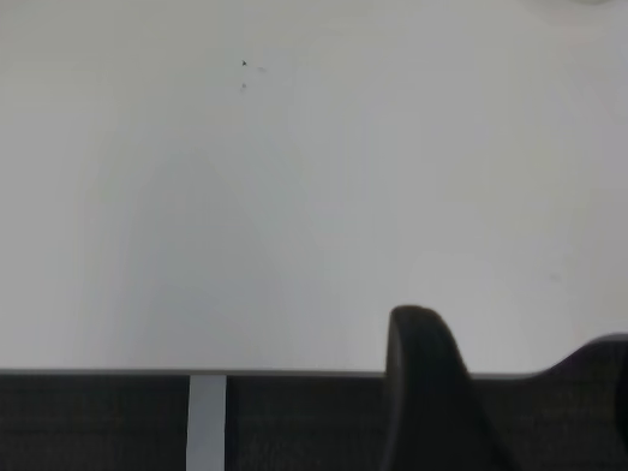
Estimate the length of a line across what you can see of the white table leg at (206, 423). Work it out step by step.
Physical size ≈ 5.9 cm
Endpoints: (187, 423), (223, 423)
Size in pixels = 223 − 187 = 36 px
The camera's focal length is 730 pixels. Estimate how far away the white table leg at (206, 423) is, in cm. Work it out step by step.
Distance from the camera = focal length × physical size / size in pixels = 730 × 5.9 / 36 = 119.6 cm
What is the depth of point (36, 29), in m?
0.59
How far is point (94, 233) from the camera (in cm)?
50.7
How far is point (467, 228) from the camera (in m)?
0.50
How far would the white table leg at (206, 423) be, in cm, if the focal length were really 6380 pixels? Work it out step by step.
Distance from the camera = focal length × physical size / size in pixels = 6380 × 5.9 / 36 = 1045.6 cm
